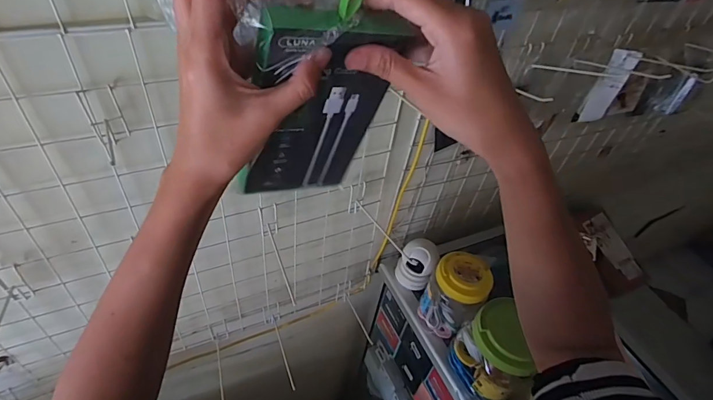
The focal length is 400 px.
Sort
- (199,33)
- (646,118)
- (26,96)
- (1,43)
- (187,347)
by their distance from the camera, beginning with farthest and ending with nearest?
1. (646,118)
2. (187,347)
3. (26,96)
4. (1,43)
5. (199,33)

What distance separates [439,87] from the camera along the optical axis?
234mm

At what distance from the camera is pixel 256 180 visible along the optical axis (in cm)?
31.6

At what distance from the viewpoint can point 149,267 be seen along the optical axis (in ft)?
0.813

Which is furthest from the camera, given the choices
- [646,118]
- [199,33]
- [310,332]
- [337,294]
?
[310,332]

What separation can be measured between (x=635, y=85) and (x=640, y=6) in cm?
21.6

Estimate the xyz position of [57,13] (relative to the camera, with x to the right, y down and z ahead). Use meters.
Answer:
(-0.278, -0.173, 0.369)

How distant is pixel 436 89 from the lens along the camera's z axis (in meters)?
0.236

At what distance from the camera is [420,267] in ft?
2.563

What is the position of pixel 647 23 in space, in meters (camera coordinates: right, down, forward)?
(0.510, -0.308, 0.737)

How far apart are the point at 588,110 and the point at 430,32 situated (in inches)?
29.44

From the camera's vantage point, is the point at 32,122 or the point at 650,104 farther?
the point at 650,104

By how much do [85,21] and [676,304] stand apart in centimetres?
288.7

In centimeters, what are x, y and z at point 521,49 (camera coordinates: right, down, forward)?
(26.3, -24.0, 66.3)

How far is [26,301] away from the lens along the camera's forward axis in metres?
0.557

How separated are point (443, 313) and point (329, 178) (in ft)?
1.657

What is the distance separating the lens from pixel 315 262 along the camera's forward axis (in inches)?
33.80

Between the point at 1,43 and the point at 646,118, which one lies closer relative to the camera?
the point at 1,43

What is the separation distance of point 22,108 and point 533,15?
67.5 centimetres

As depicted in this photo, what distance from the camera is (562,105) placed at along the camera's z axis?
31.63 inches

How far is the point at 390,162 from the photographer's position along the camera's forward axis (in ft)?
2.557

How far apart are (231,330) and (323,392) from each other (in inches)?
37.74

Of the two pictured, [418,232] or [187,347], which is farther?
[418,232]
